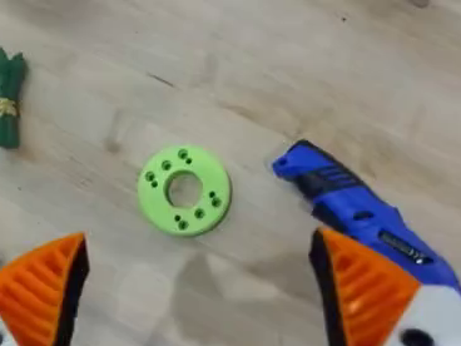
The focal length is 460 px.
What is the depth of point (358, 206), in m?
0.403
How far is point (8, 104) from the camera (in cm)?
46.3
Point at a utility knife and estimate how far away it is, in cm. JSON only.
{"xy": [346, 207], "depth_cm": 40.4}
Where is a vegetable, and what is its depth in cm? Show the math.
Position in the image: (5, 98)
Edge pixels: (6, 148), (8, 54)
Size in pixels = sqrt((8 - 6)**2 + (148 - 54)**2) = 94 px
Real size ~ 9.5 cm
Distance = focal length * real size / size in pixels = 460 * 9.5 / 94 = 46.5 cm
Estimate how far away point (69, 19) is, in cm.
48.8
